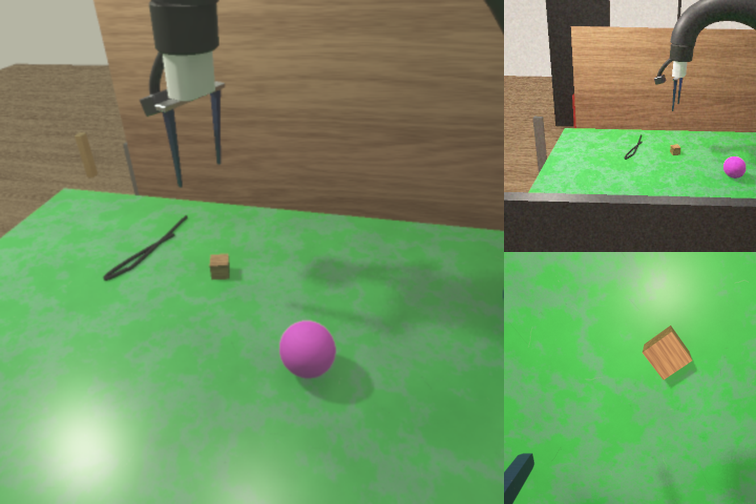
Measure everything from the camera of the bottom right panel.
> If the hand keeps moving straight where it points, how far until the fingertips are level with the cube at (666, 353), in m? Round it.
Approx. 0.14 m.
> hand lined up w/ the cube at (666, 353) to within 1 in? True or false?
True.
